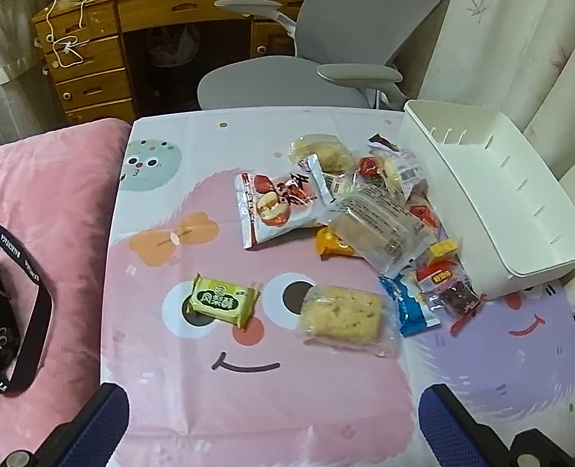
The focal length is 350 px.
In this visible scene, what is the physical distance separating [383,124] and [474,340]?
40.2cm

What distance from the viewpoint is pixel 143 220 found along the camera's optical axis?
0.431 metres

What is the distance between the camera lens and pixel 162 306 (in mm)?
365

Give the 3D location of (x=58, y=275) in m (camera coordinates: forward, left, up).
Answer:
(0.507, 0.393, -0.059)

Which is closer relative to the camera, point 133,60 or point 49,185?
point 49,185

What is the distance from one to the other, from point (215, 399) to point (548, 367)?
1.453 ft

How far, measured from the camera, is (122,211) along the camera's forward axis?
0.438m

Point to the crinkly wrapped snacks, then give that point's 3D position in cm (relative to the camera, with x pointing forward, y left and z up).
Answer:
(352,211), at (38.7, -7.2, 2.6)

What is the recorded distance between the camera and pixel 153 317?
35.7cm

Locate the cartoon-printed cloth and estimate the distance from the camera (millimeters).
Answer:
(272, 443), 293 millimeters

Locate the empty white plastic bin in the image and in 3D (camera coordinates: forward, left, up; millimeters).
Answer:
[499, 188], at (546, -380, 94)

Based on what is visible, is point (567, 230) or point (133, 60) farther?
point (133, 60)

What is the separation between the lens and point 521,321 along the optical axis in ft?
1.303

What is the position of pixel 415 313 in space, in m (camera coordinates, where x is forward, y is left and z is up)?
(0.363, -0.143, -0.085)

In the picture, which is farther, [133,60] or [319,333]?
[133,60]

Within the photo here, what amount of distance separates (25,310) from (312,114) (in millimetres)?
609

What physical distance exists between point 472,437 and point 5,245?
765 millimetres

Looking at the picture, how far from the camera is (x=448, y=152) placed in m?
0.579

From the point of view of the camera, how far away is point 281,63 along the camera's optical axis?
108.2 centimetres

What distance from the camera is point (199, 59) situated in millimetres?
1574
